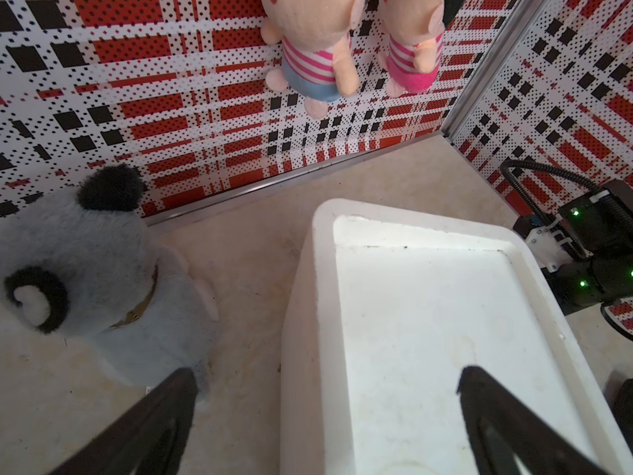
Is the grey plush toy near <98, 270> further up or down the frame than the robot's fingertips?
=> up
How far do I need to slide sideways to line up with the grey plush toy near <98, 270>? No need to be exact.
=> left 7 in
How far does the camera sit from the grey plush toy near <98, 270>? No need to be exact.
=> approximately 8 in
